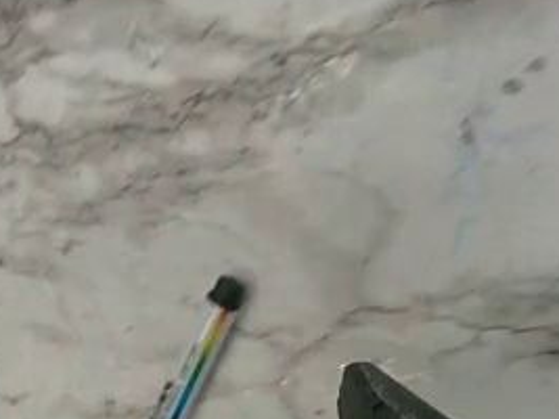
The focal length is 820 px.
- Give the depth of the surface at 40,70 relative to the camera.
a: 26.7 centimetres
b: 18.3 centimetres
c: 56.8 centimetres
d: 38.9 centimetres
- a
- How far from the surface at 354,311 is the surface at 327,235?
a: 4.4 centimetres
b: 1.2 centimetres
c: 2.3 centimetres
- c
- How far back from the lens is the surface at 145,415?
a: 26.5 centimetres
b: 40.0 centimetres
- a
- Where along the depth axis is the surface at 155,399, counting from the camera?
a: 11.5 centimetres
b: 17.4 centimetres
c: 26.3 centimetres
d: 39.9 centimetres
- c
